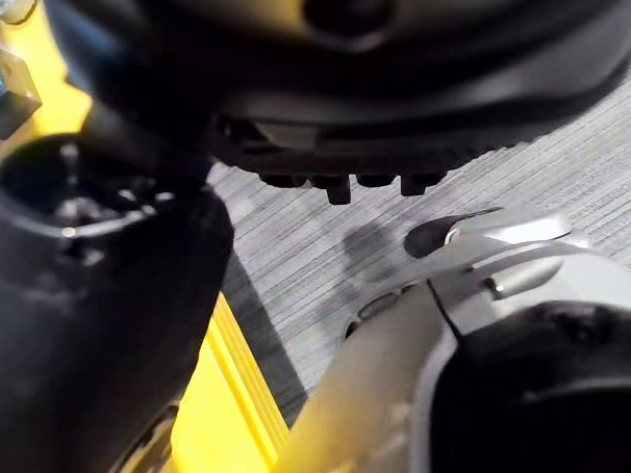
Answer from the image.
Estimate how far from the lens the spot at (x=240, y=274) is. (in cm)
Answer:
approx. 72.5 cm
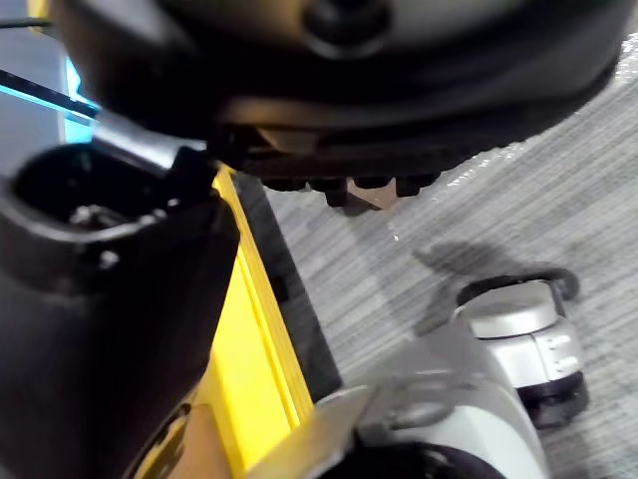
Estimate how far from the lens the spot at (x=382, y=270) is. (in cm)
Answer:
approx. 73.0 cm
